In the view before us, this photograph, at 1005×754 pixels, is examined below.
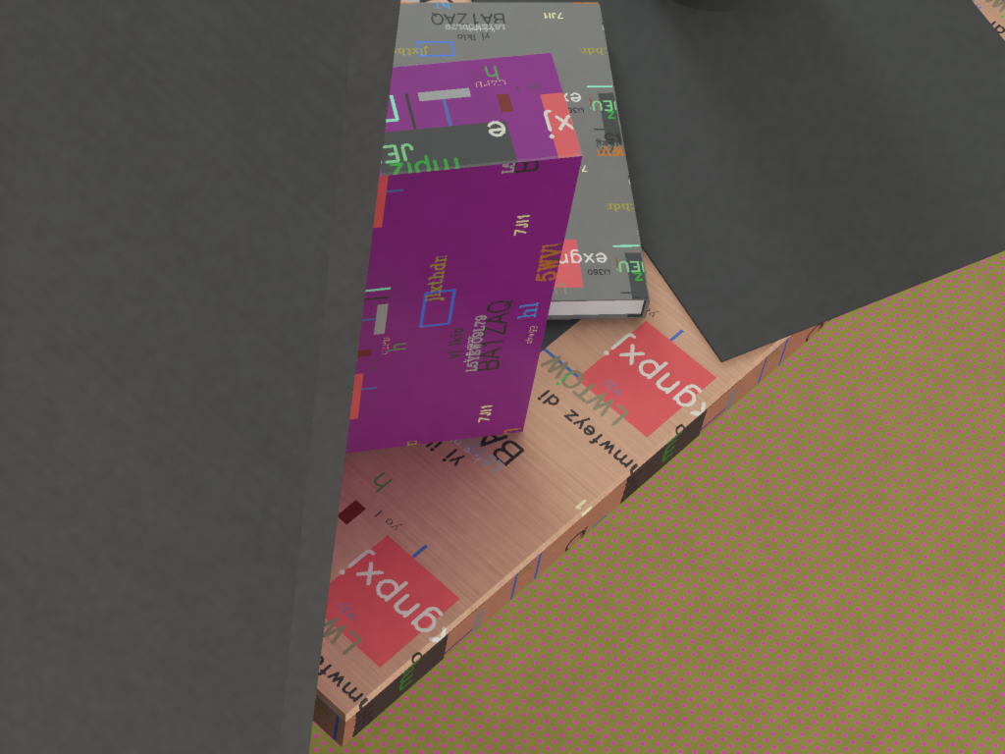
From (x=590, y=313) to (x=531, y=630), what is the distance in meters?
0.98

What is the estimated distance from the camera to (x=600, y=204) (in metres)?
1.38

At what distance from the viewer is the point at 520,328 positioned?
123.7cm

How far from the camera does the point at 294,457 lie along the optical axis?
0.96 m

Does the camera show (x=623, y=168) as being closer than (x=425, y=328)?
No

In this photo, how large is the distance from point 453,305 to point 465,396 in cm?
7.5

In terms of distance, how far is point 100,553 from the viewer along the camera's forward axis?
1147 mm

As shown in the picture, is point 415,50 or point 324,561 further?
point 415,50

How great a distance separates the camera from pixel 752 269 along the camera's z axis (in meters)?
1.38

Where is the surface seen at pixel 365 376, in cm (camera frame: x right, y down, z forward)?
(-6.3, 0.0, 124.1)

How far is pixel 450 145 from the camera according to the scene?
1135 millimetres

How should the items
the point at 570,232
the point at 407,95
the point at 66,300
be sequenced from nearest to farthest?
the point at 66,300 < the point at 407,95 < the point at 570,232

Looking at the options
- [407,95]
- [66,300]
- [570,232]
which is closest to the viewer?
[66,300]

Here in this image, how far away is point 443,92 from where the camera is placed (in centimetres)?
115.1

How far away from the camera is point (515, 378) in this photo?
1.27 meters

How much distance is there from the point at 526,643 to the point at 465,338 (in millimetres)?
1094

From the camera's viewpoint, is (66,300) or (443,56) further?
(443,56)

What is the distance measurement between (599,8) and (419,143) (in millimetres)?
350

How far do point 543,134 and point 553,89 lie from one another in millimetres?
26

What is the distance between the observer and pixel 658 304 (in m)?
1.37

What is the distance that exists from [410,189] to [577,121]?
11.39 inches

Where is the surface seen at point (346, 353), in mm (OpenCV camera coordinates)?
(-53, -8, 917)

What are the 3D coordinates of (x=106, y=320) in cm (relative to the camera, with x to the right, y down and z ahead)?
(-14.8, -2.1, 100.5)
